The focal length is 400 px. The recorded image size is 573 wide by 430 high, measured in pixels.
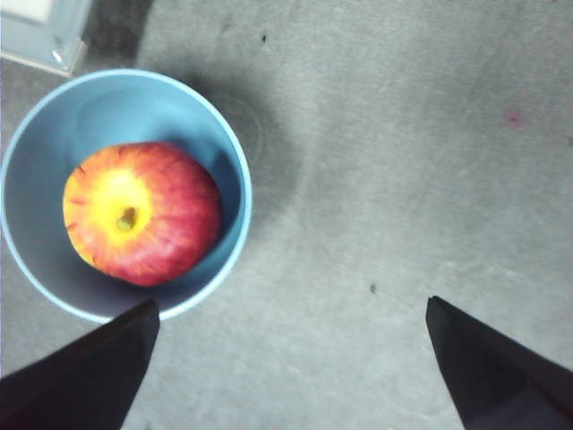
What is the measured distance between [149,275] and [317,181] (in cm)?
11.2

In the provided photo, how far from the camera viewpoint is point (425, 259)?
246mm

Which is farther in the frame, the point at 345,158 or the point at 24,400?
the point at 345,158

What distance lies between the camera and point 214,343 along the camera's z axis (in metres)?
0.248

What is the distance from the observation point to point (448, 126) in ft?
0.806

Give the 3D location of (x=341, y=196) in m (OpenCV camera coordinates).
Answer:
(0.029, -0.011, 0.247)

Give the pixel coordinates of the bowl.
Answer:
(227, 151)

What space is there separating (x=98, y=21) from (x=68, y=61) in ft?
0.134

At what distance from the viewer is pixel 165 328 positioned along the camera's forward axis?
0.249 metres

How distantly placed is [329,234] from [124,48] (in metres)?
0.170

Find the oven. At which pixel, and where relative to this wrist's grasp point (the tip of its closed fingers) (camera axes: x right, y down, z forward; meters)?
(35,27), offset (-0.147, -0.135, 0.105)

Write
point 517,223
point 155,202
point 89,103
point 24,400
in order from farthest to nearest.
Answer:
point 517,223 → point 89,103 → point 155,202 → point 24,400

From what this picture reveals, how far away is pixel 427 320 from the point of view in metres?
0.123

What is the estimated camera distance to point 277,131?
24.8 centimetres

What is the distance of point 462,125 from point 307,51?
105mm

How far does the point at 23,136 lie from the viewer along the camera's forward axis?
7.58 inches

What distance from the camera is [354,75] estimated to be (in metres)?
0.247

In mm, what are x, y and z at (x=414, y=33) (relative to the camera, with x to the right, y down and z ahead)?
(73, -110, 247)
